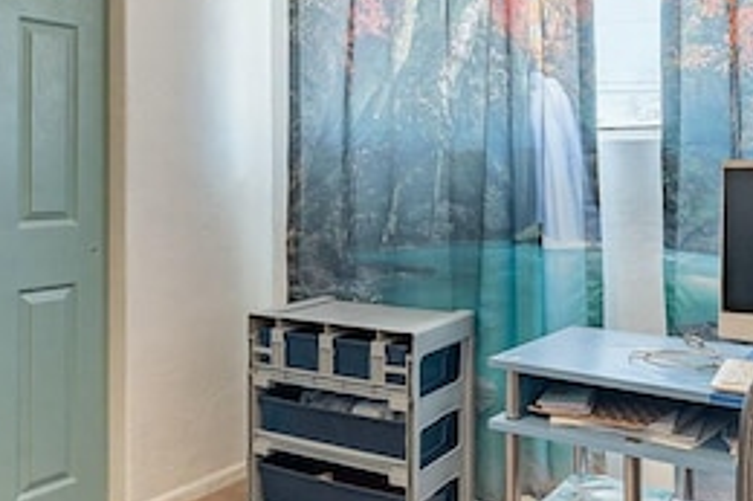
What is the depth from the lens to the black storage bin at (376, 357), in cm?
254.3
